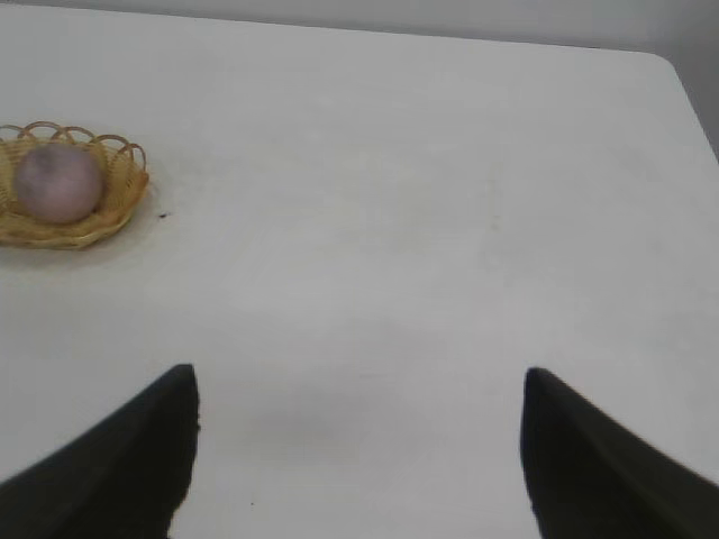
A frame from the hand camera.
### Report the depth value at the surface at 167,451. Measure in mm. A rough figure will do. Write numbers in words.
one hundred three millimetres

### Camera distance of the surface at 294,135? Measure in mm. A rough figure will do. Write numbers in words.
five hundred thirty-two millimetres

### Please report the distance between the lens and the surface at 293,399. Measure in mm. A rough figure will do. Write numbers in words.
three hundred fifty-seven millimetres

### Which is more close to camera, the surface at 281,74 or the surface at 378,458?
the surface at 378,458

